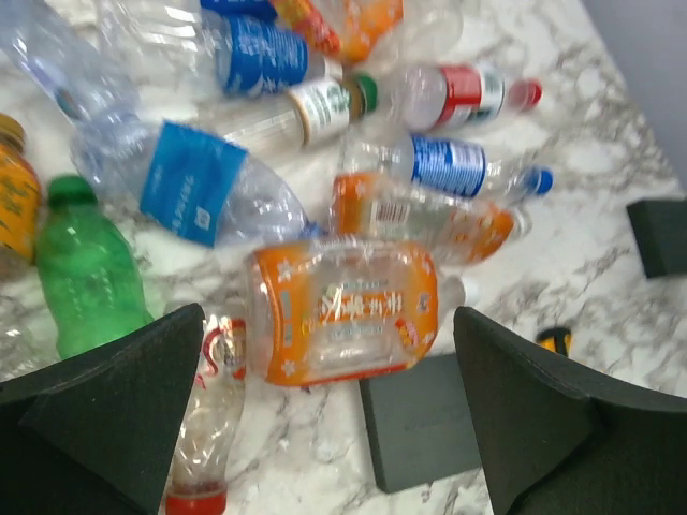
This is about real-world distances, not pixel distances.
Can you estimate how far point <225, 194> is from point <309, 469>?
About 22.9 cm.

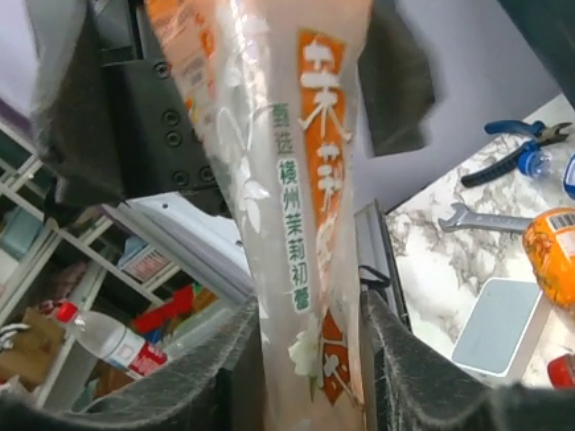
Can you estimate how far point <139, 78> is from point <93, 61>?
About 2.7 cm.

